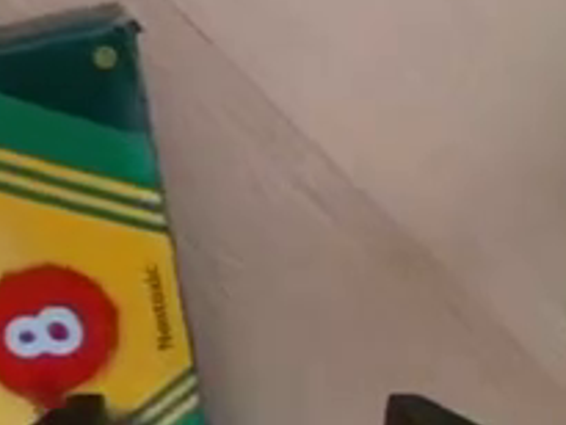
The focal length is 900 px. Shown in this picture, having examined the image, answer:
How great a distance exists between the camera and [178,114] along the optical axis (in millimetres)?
125

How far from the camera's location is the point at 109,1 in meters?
0.122

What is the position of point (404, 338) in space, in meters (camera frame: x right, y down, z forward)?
(0.018, 0.019, 0.135)

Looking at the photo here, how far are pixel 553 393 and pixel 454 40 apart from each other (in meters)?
0.056

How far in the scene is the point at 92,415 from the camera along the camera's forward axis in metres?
0.094

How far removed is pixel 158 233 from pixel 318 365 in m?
0.036

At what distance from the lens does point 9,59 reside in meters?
0.105

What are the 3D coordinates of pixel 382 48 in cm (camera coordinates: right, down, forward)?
(1.3, -2.3, 13.0)

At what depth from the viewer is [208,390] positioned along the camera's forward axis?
130 mm

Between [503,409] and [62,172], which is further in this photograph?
[503,409]

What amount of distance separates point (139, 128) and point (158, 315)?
0.024 m

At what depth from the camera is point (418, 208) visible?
134 millimetres

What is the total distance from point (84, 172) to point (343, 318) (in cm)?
4.6

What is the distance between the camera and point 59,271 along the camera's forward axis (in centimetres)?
10.9

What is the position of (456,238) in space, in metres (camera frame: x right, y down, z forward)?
(0.025, 0.004, 0.135)

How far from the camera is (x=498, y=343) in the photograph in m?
0.139

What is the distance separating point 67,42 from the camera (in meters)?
0.107

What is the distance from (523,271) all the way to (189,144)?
0.053m
